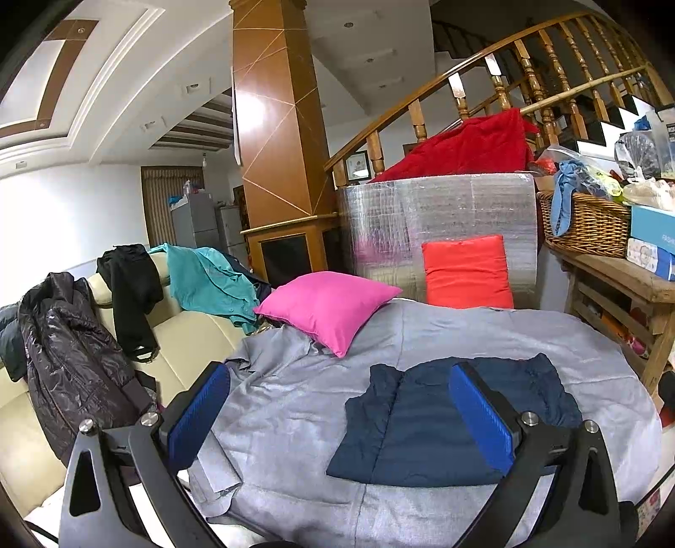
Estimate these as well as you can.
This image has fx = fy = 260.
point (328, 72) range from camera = 2.30 metres
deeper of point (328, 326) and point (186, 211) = point (186, 211)
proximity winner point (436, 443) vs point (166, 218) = point (436, 443)
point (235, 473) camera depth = 0.39 metres
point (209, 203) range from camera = 4.07 metres
